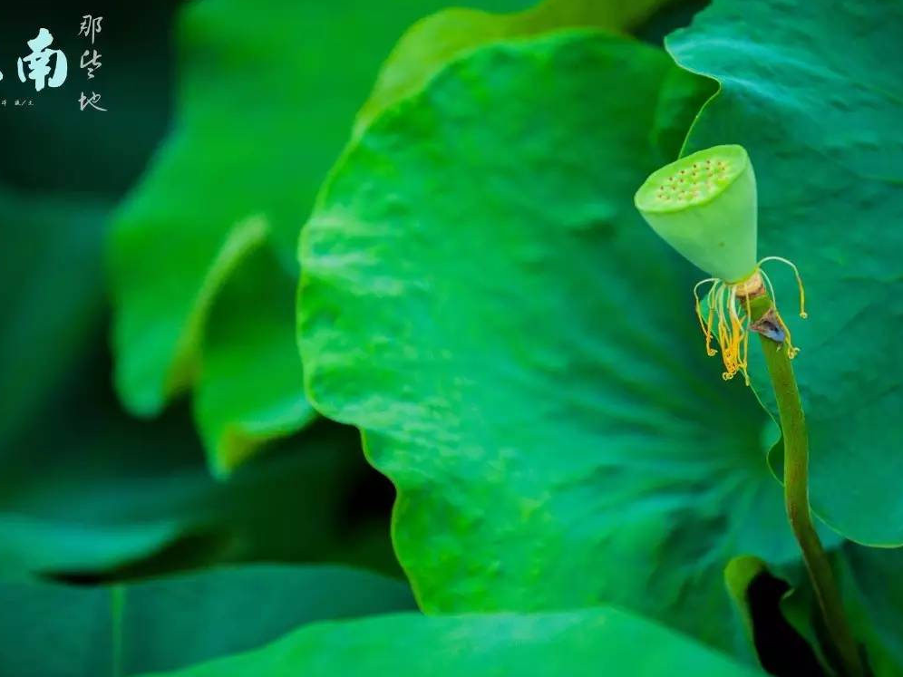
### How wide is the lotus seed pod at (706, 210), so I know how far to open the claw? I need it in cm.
4.3 cm

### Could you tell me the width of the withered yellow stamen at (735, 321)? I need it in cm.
4.1 cm

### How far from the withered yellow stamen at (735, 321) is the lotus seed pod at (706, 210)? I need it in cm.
6.8 cm

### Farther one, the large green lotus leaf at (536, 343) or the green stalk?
the large green lotus leaf

